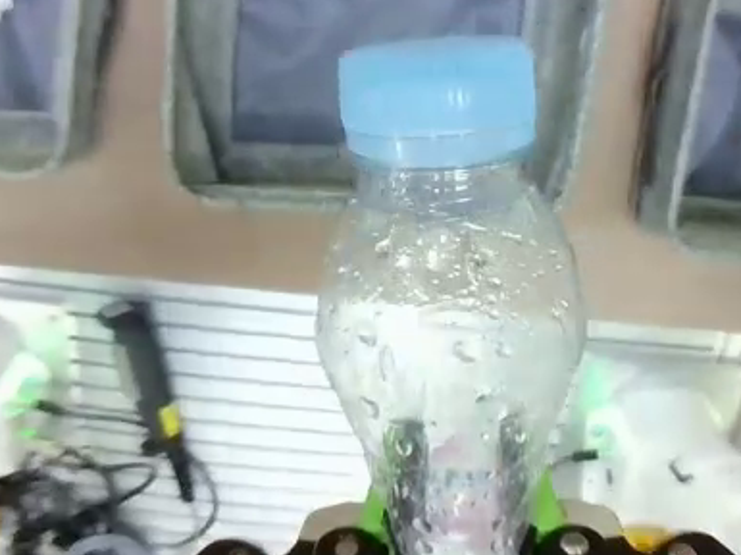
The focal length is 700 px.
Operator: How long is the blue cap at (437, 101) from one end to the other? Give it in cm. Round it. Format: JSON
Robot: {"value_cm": 3}
